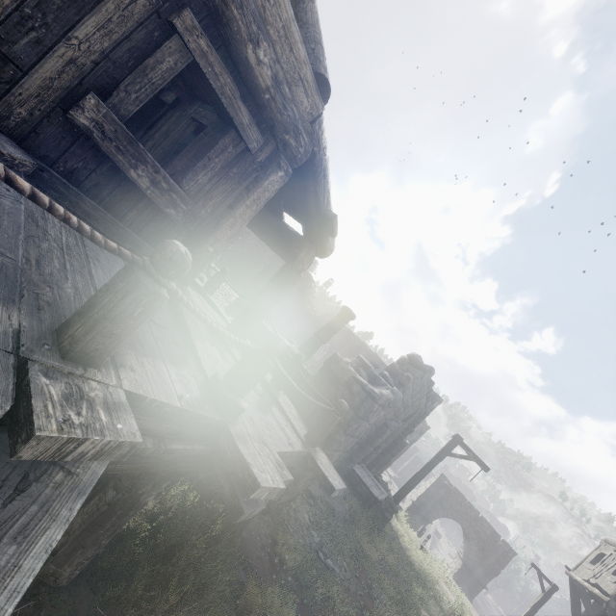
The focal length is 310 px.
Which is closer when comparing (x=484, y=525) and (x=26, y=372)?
(x=26, y=372)

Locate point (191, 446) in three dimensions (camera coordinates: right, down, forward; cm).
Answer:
(-89, 105, 235)

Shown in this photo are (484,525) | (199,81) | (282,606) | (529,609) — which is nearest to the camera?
(199,81)

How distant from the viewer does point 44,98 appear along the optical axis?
249cm

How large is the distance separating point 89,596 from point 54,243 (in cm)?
302

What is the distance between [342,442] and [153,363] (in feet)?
16.4

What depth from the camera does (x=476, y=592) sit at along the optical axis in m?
25.2

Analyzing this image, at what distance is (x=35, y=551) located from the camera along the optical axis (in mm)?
1126

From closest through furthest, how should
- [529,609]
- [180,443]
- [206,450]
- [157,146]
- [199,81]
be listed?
1. [180,443]
2. [206,450]
3. [199,81]
4. [157,146]
5. [529,609]

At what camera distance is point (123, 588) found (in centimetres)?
295

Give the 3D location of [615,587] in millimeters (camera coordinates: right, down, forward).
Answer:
(14431, 13121, 14453)

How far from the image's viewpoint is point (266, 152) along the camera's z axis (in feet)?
13.0

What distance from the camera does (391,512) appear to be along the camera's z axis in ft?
37.7

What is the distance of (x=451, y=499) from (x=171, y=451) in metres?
33.4

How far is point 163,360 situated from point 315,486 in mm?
7911

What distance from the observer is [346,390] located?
6387 mm

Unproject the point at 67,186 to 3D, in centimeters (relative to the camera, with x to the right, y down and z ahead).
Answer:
(-223, -113, 286)

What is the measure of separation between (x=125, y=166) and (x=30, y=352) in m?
2.39

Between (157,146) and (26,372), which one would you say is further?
(157,146)

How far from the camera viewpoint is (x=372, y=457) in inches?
677

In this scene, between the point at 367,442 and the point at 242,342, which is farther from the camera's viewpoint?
the point at 367,442

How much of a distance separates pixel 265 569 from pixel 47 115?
6272 millimetres

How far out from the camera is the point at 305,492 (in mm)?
8375
